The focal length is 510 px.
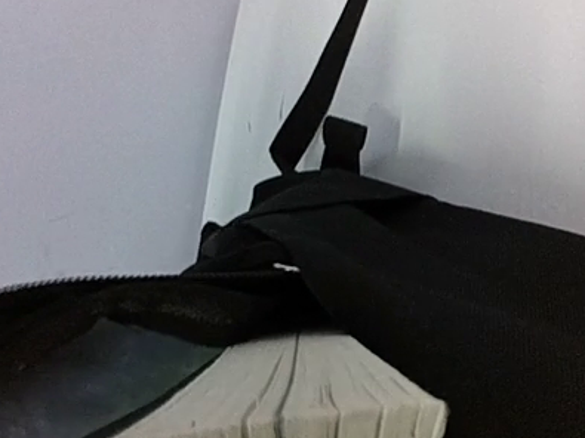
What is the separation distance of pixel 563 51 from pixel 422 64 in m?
0.101

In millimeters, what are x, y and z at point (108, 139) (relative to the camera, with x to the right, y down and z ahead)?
(-207, -91, 549)

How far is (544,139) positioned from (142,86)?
470 mm

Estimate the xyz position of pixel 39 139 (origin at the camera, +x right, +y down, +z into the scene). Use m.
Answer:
(-0.277, -0.090, 0.510)

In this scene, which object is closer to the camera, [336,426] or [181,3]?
[336,426]

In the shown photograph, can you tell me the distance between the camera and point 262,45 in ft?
1.693

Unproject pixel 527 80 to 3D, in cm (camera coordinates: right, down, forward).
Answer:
(11.6, -7.1, 23.0)

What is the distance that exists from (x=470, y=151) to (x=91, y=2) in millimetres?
484

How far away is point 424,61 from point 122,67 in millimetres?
387

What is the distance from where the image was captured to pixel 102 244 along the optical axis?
1.780 ft

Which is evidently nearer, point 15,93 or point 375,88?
point 375,88

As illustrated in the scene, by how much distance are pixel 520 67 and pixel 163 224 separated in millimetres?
441

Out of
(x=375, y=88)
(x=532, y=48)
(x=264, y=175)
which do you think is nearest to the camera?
(x=532, y=48)

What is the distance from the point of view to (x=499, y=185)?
238 mm

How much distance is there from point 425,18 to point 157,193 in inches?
14.81

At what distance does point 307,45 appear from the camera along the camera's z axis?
432mm

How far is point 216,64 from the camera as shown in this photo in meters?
0.613

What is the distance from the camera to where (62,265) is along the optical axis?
1.711 ft

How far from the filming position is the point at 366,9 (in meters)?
0.361

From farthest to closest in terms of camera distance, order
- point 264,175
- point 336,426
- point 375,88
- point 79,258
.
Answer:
point 79,258 → point 264,175 → point 375,88 → point 336,426

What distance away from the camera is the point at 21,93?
499 millimetres

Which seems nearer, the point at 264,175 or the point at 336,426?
the point at 336,426

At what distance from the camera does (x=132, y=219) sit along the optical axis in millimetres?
560
